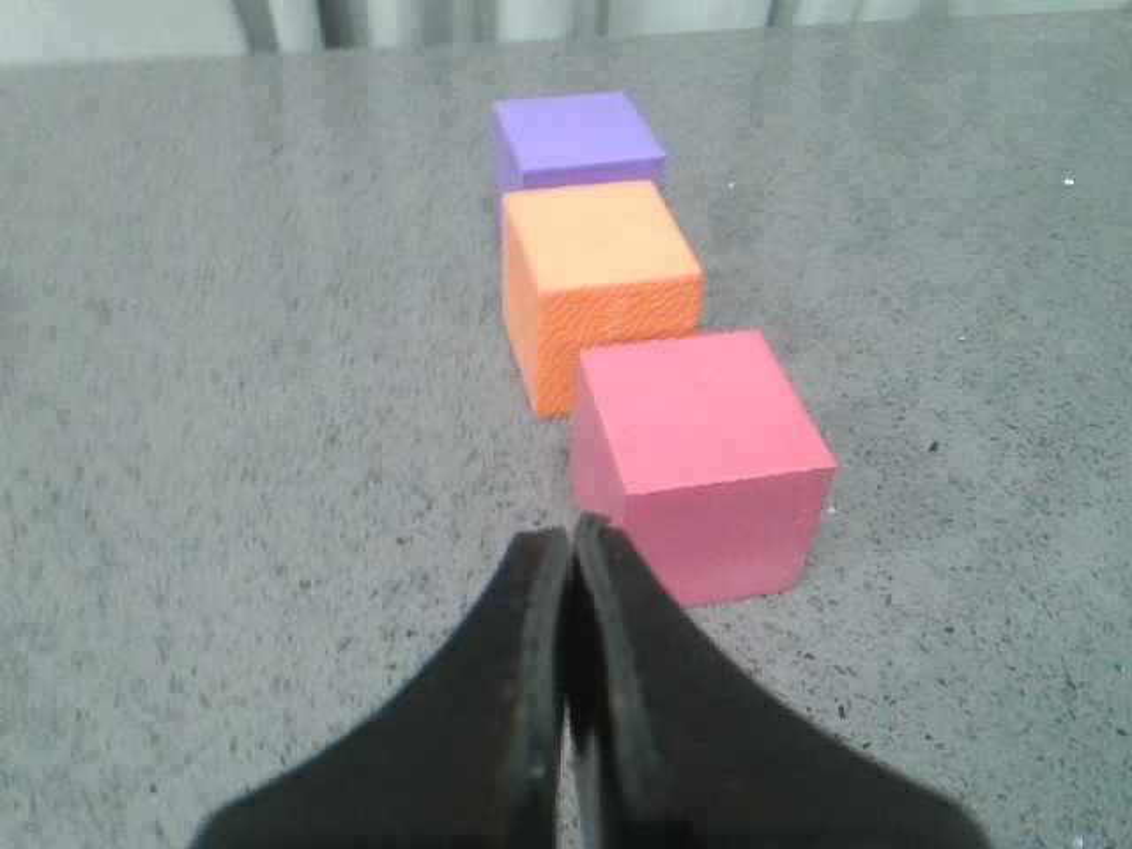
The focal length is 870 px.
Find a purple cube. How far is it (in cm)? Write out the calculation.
Pixel: (577, 138)
Opposite edges: (494, 149), (655, 137)
Span in pixels = sqrt((655 - 494)^2 + (149 - 137)^2) = 161 px
True span ≈ 7.0 cm
Depth = focal length * true span / span in pixels = 870 * 7.0 / 161 = 37.8 cm
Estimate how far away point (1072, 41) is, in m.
0.617
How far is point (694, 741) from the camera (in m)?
0.069
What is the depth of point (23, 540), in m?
0.278
